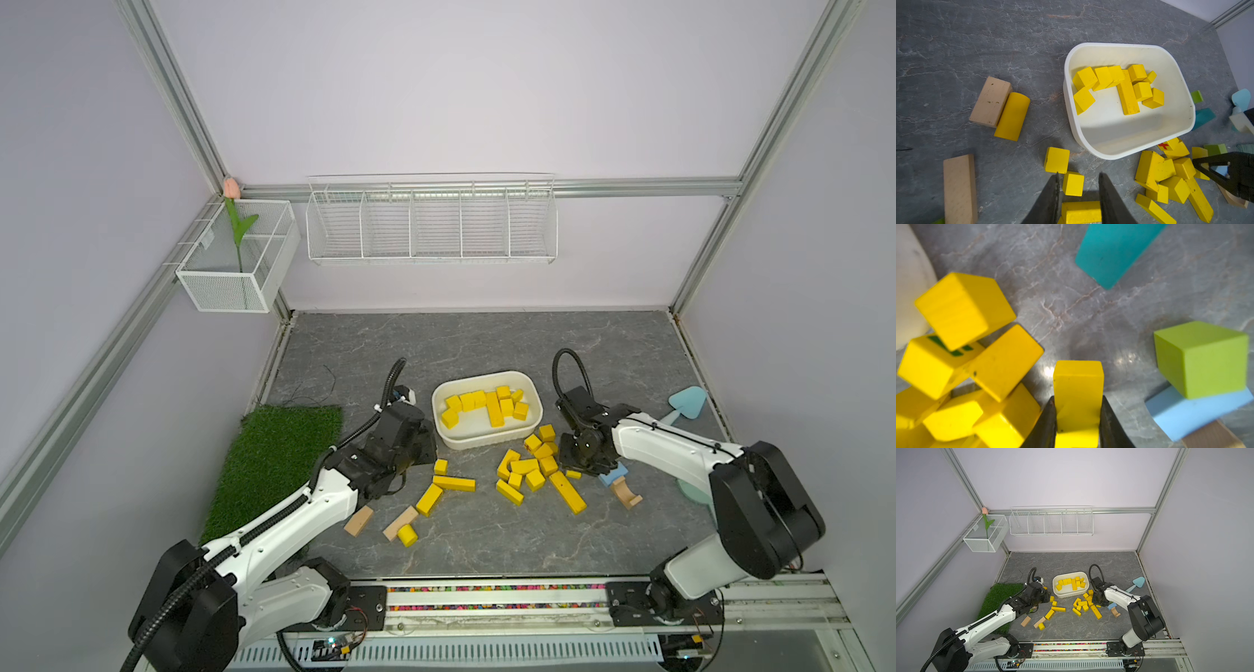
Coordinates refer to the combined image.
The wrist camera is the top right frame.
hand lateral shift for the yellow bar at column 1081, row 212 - 0.6 centimeters to the right.
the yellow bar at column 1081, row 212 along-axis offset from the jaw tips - 2.9 centimeters.
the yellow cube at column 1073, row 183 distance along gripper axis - 5.1 centimeters.
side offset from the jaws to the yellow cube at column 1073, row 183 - 0.4 centimeters to the left.
